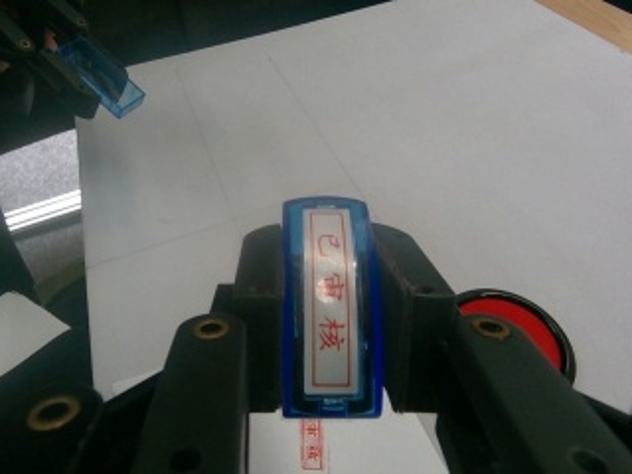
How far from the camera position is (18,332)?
0.284m

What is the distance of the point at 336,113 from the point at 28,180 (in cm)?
144.2

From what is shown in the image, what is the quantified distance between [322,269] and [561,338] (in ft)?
0.639

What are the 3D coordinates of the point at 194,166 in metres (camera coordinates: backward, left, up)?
(-0.342, 0.099, 0.057)

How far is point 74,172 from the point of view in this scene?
1.398 m

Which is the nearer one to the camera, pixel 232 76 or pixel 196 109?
pixel 196 109

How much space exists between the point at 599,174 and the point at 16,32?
0.386 m

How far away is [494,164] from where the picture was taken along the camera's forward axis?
329 mm

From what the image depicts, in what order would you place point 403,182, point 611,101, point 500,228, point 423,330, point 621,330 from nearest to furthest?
point 423,330, point 621,330, point 500,228, point 403,182, point 611,101

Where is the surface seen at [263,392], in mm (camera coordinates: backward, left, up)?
(-77, 10, -28)

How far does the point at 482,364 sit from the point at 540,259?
0.242 metres

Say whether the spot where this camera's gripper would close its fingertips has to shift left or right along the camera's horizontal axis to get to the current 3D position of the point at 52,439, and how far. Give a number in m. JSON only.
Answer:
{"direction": "left", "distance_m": 0.033}

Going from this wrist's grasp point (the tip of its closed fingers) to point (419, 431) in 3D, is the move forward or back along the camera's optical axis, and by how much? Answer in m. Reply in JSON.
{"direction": "forward", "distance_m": 0.102}

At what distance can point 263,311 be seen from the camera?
0.074 m

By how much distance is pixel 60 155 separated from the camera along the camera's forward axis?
4.817 ft

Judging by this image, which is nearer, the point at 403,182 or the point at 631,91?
the point at 403,182

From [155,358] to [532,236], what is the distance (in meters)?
0.248

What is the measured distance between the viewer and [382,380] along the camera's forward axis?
8.4 centimetres

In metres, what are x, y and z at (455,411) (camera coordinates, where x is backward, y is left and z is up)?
(-0.072, -0.023, -0.029)

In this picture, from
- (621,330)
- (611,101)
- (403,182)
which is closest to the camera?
(621,330)

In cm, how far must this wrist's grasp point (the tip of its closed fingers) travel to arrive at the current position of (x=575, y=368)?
17.7

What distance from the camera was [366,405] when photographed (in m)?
0.082

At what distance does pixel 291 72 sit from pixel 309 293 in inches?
14.85

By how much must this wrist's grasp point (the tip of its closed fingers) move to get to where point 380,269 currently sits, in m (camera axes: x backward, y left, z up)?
(0.025, -0.012, 0.000)

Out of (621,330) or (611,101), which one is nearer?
(621,330)

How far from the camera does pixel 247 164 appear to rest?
0.340 metres

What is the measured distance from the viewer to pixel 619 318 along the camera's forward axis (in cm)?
24.9
